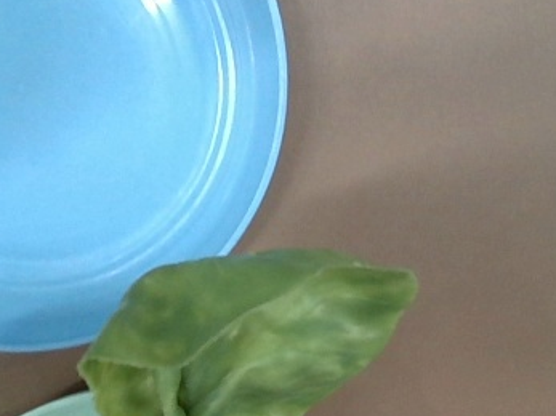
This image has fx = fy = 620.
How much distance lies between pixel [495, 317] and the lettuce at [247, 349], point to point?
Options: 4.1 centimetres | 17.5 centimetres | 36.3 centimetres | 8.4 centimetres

17.5 centimetres

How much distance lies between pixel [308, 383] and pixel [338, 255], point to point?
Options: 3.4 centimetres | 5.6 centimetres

3.4 centimetres

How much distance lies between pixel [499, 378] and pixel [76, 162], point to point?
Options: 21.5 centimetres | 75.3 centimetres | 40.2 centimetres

21.5 centimetres

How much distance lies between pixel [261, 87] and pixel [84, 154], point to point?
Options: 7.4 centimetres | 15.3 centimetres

7.4 centimetres

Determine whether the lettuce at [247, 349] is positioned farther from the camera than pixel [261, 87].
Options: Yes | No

No

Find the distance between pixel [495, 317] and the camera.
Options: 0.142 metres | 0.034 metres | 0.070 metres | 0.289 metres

0.289 metres

